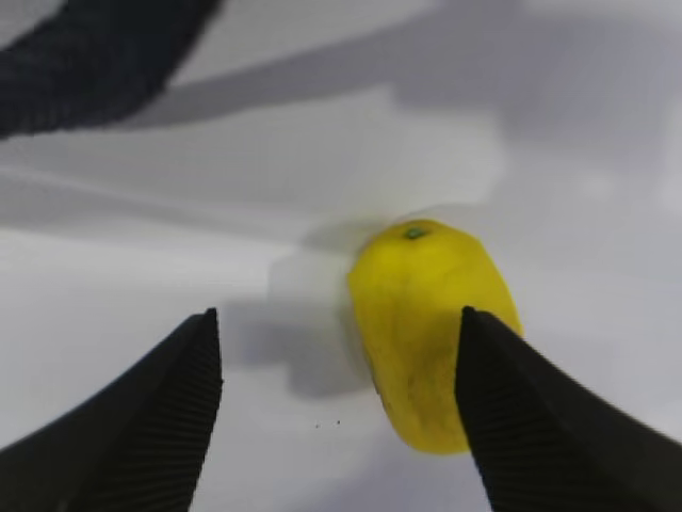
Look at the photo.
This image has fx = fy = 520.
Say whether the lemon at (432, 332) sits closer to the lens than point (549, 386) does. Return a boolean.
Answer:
False
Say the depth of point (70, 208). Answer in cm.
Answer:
Approx. 14.1 cm
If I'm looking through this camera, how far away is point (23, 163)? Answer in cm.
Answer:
Approx. 13.5 cm
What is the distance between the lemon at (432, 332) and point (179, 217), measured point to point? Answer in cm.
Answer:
Approx. 7.8 cm
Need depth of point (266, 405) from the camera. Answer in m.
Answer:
Approx. 0.172 m
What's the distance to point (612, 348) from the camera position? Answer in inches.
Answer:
Approx. 8.7 in
